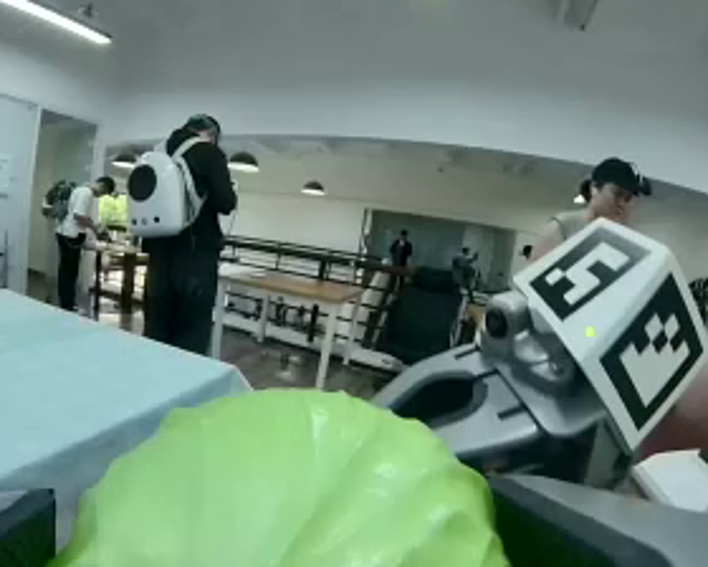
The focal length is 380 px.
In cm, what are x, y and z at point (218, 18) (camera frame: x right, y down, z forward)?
(-136.7, -300.0, 365.9)

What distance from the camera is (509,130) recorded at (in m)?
3.206

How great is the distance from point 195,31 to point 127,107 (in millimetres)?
1321

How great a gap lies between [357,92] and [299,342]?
2.490 m

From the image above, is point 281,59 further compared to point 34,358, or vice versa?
point 281,59

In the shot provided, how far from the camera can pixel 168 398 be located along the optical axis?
67.8 cm

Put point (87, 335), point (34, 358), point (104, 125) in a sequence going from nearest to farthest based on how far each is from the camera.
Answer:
point (34, 358) < point (87, 335) < point (104, 125)

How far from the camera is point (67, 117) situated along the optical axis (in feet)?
12.222

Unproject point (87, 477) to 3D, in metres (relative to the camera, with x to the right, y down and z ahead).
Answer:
(-0.416, 0.314, 0.471)

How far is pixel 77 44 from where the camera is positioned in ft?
11.473

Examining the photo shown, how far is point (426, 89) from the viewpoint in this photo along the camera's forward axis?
3.329 m

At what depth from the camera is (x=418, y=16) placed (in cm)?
322.8

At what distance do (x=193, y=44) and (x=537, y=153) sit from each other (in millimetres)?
3763

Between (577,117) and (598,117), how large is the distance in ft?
0.592

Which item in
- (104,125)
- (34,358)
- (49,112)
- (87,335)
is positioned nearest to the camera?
(34,358)

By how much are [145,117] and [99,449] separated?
477.0 centimetres

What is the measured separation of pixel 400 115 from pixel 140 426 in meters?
3.429

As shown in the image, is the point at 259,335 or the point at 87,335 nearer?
the point at 87,335

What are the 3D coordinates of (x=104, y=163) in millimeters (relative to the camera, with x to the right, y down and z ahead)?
(-3332, -1735, 4437)

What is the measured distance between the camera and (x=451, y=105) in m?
3.292

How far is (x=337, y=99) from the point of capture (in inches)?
138.72

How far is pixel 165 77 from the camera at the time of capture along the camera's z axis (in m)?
3.941

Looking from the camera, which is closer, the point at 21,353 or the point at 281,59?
the point at 21,353
